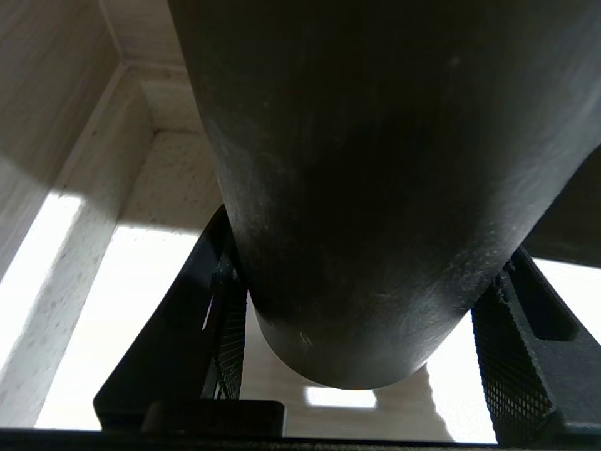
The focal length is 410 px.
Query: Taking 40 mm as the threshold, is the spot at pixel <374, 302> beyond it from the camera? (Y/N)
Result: Y
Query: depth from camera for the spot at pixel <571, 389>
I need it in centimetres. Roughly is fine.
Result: The spot at pixel <571, 389> sits about 7 cm away.
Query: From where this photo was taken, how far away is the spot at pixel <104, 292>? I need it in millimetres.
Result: I'd estimate 229 mm.
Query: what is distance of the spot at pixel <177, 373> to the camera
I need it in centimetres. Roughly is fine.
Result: It's 8 cm away.
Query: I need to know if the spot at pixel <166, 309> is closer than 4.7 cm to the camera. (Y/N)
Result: N
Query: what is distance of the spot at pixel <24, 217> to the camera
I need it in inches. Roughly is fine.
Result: Estimated at 7 in.
